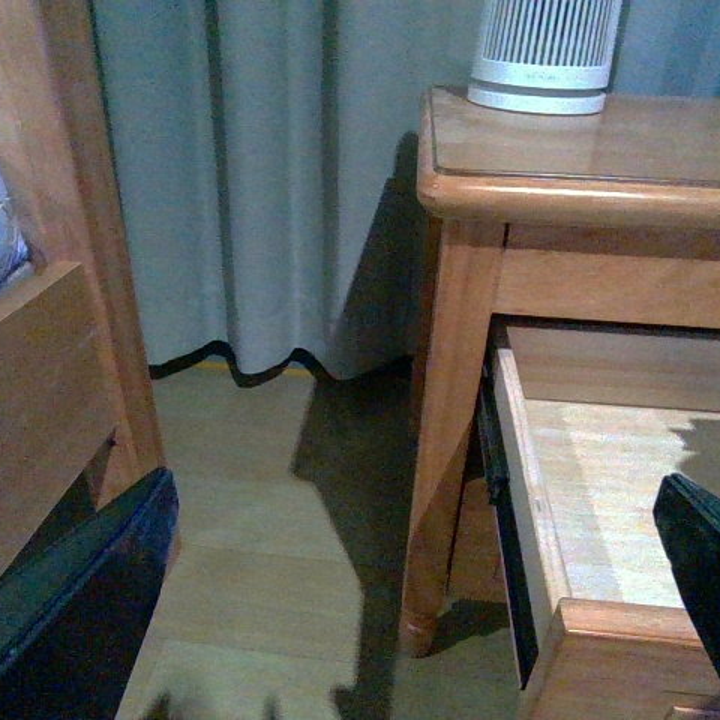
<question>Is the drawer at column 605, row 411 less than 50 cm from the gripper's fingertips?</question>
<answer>Yes.</answer>
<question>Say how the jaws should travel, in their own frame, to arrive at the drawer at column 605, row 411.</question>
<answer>16.0 cm to the right, then 16.0 cm down, then 26.1 cm forward.</answer>
